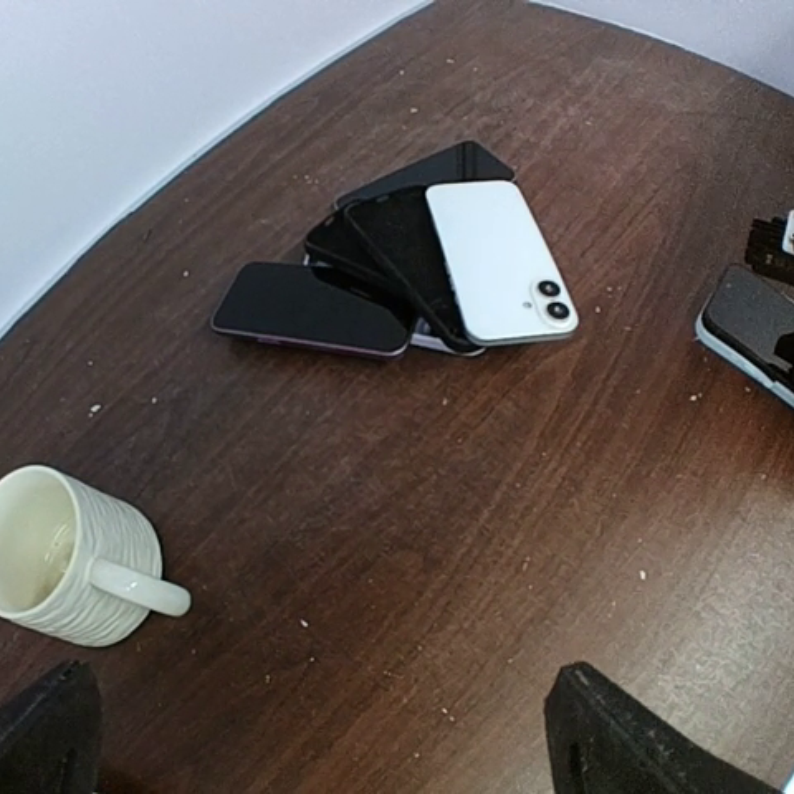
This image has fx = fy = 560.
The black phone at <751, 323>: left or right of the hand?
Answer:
My answer: right.
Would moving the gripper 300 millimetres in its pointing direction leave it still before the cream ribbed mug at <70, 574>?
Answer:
No.
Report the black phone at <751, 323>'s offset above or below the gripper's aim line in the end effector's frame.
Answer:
In the gripper's own frame, the vertical correction needed to align with the black phone at <751, 323> is 2.1 centimetres up.
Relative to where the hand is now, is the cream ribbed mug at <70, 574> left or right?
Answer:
Going by the photo, left.
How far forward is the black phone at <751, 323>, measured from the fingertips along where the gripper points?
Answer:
Around 23.4 centimetres forward.
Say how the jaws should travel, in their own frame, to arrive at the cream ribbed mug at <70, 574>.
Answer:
Move the gripper 13.1 centimetres left, 9.6 centimetres down and 13.9 centimetres forward.
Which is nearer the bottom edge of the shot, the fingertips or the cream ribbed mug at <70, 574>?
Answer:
The fingertips are nearer the bottom of the shot than the cream ribbed mug at <70, 574>.
